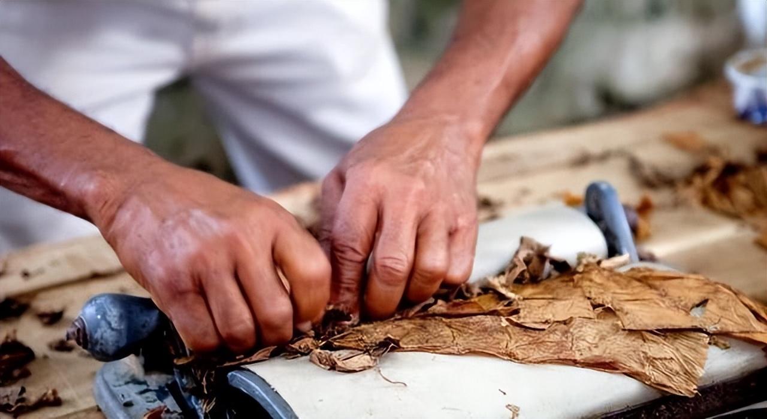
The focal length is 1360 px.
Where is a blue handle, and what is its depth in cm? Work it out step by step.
Position in the image: (610, 219)
Opposite edges: (593, 182), (631, 262)
Apparent size = sqrt((631 - 593)^2 + (262 - 182)^2) = 89 px
True size ≈ 6.0 cm
Distance from the camera = focal length * true size / apparent size = 1360 * 6.0 / 89 = 91.7 cm
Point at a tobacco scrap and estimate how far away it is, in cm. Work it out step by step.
Position in the image: (548, 344)
Opposite edges: (334, 337), (704, 359)
Apparent size = sqrt((704 - 334)^2 + (359 - 337)^2) = 371 px
True size ≈ 22.0 cm
Distance from the camera = focal length * true size / apparent size = 1360 * 22.0 / 371 = 80.6 cm
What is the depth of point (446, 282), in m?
0.859
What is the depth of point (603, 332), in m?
0.815
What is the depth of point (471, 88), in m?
0.993
